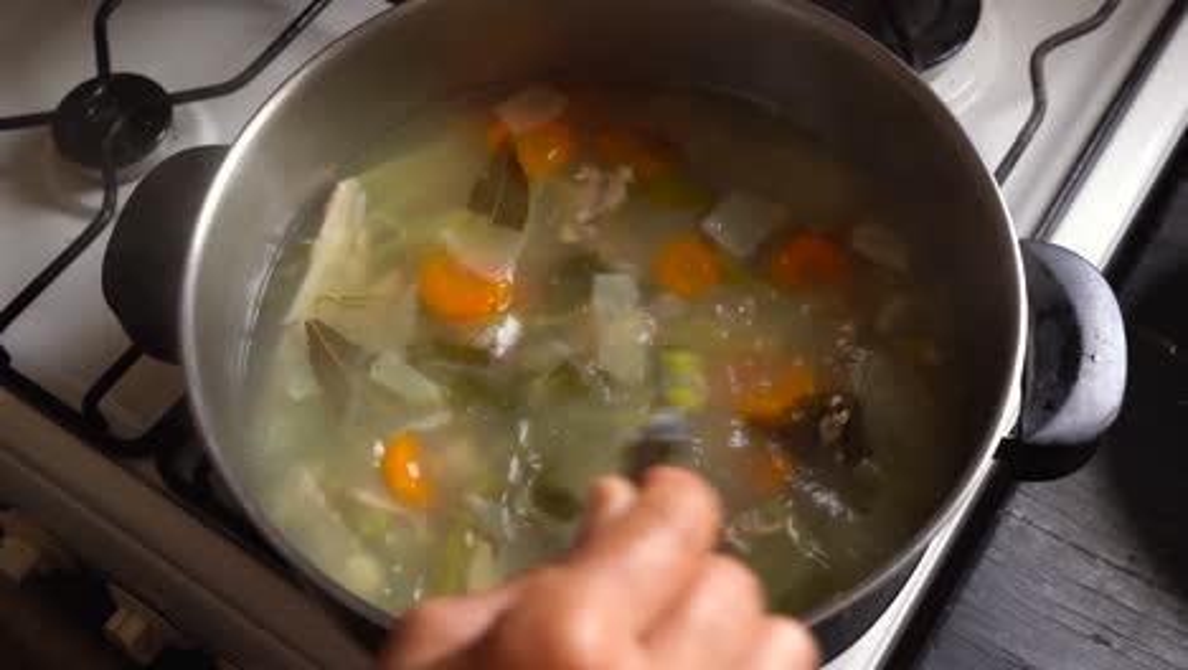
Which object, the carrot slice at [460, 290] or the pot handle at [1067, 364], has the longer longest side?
The pot handle
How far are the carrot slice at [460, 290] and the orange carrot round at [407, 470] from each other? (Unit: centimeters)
About 8 cm
